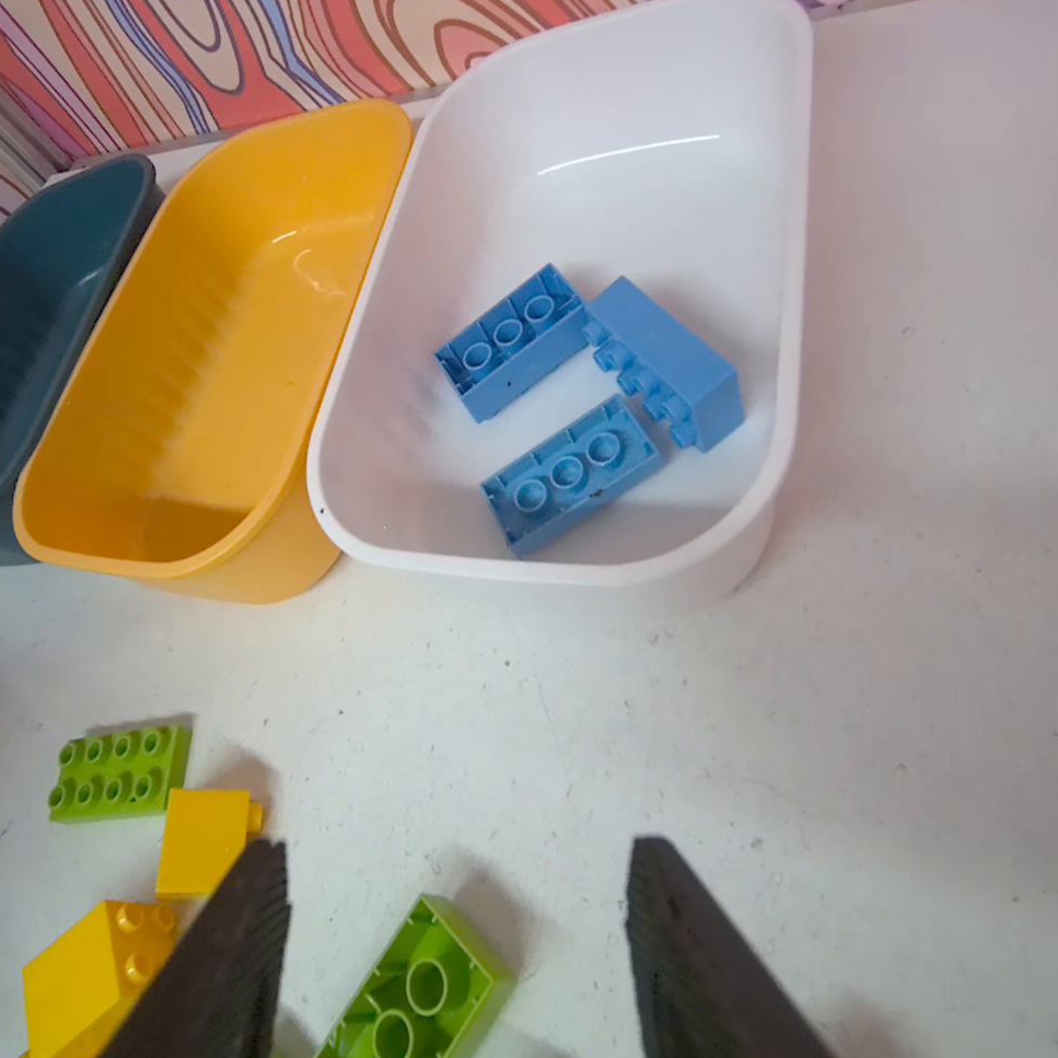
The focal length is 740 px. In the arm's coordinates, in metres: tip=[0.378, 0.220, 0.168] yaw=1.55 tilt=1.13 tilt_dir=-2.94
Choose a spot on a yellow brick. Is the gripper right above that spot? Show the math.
Yellow brick: pixel (82, 984)
Where the gripper would land: (666, 952)
Gap right in the image ≈ -0.190 m
Gap up in the image ≈ -0.005 m
Image right, in the arm's axes = (cos(yaw), sin(yaw)) = (cos(1.55), sin(1.55)) = (0.021, 1.000)
Image up, in the arm's axes = (-sin(yaw), cos(yaw)) = (-1.000, 0.021)
Move = gap right · image right + gap up · image up = -0.190 · (0.021, 1.000) + (-0.005) · (-1.000, 0.021) = (0.001, -0.190) m
Target = tip + move = (0.378, 0.220) + (0.001, -0.190) = (0.379, 0.030) m
Length of the move = √(0.001² + (-0.190)²) = 0.190 m
Lined up (within 0.02 m)? 0.190 ≥ 0.02, so no
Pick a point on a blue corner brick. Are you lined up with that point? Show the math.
Blue corner brick: pixel (673, 372)
Where the gripper would land: (666, 952)
Gap right in the image ≈ 0.038 m
Gap up in the image ≈ 0.157 m
Image right, in the arm's axes = (cos(yaw), sin(yaw)) = (cos(1.55), sin(1.55)) = (0.021, 1.000)
Image up, in the arm's axes = (-sin(yaw), cos(yaw)) = (-1.000, 0.021)
Move = gap right · image right + gap up · image up = 0.038 · (0.021, 1.000) + 0.157 · (-1.000, 0.021) = (-0.156, 0.041) m
Target = tip + move = (0.378, 0.220) + (-0.156, 0.041) = (0.222, 0.261) m
Length of the move = √((-0.156)² + 0.041²) = 0.161 m
Lined up (within 0.02 m)? 0.161 ≥ 0.02, so no
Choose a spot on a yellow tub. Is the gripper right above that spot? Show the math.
Yellow tub: pixel (162, 481)
Where the gripper would land: (666, 952)
Gap right in the image ≈ -0.229 m
Gap up in the image ≈ 0.207 m
Image right, in the arm's axes = (cos(yaw), sin(yaw)) = (cos(1.55), sin(1.55)) = (0.021, 1.000)
Image up, in the arm's axes = (-sin(yaw), cos(yaw)) = (-1.000, 0.021)
Move = gap right · image right + gap up · image up = -0.229 · (0.021, 1.000) + 0.207 · (-1.000, 0.021) = (-0.212, -0.225) m
Target = tip + move = (0.378, 0.220) + (-0.212, -0.225) = (0.166, -0.005) m
Length of the move = √((-0.212)² + (-0.225)²) = 0.309 m
Lined up (within 0.02 m)? 0.309 ≥ 0.02, so no
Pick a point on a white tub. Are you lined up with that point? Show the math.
White tub: pixel (614, 149)
Where the gripper would land: (666, 952)
Gap right in the image ≈ 0.035 m, ignoring height (the point only appears left of the landing spot because of the viewpoint)
Gap up in the image ≈ 0.309 m
Image right, in the arm's axes = (cos(yaw), sin(yaw)) = (cos(1.55), sin(1.55)) = (0.021, 1.000)
Image up, in the arm's axes = (-sin(yaw), cos(yaw)) = (-1.000, 0.021)
Move = gap right · image right + gap up · image up = 0.035 · (0.021, 1.000) + 0.309 · (-1.000, 0.021) = (-0.308, 0.041) m
Target = tip + move = (0.378, 0.220) + (-0.308, 0.041) = (0.070, 0.261) m
Length of the move = √((-0.308)² + 0.041²) = 0.311 m
Lined up (within 0.02 m)? 0.311 ≥ 0.02, so no
